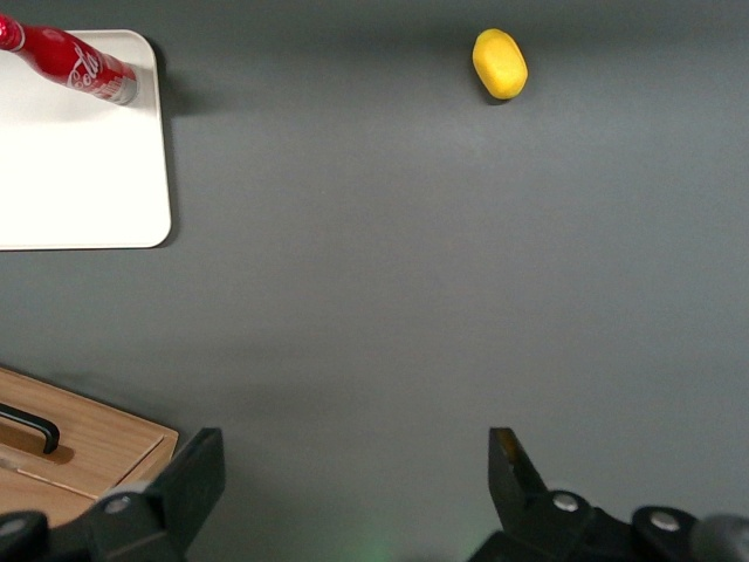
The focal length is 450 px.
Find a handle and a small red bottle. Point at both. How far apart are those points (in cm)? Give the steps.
Handle: pixel (8, 412), depth ≈ 52.1 cm
Small red bottle: pixel (59, 55), depth ≈ 44.6 cm
Gap across the image ≈ 39.5 cm
Depth gap = 52.1 - 44.6 = 7.5 cm
Straight-line distance = √(gap across the image² + depth gap²) = √(39.5² + 7.5²) = 40.2 cm
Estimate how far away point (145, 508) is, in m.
0.095
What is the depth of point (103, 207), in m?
0.599
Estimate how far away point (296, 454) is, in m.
0.663
